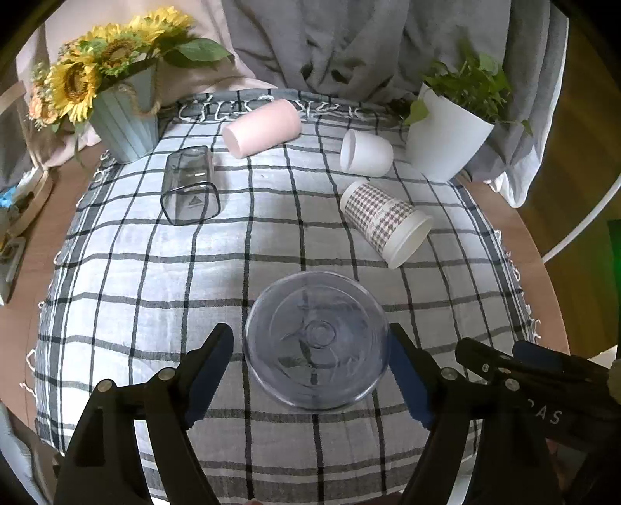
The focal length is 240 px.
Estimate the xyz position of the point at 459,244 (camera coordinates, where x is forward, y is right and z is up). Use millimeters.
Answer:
(299, 223, 28)

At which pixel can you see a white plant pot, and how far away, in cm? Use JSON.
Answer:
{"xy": [446, 132], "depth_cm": 28.2}

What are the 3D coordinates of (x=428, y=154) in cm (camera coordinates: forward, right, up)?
(33.8, 20.6, 18.7)

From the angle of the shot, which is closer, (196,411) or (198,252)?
(196,411)

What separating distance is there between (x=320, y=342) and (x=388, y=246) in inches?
6.32

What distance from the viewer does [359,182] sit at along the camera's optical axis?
0.842ft

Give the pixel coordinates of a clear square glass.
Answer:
(190, 185)

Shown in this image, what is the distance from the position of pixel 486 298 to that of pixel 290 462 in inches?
12.09

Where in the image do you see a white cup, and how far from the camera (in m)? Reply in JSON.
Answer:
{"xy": [367, 154], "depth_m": 0.292}

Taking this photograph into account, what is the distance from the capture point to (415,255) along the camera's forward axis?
0.277 metres

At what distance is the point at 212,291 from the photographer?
223 mm

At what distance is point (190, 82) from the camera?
326 mm

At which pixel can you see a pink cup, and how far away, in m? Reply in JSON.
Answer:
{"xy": [262, 126], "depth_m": 0.299}

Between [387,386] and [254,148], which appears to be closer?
[387,386]

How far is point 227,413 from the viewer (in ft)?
0.552

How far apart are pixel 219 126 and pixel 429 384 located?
0.478 meters

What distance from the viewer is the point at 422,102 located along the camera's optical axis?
263 mm

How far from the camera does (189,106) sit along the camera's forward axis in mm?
360

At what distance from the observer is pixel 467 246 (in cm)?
29.9

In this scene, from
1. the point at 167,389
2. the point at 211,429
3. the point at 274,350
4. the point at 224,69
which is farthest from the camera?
the point at 224,69

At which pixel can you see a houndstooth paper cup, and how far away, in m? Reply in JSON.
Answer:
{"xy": [384, 223], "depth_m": 0.227}

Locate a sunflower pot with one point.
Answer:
(126, 117)

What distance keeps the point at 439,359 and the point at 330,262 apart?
16.1 cm
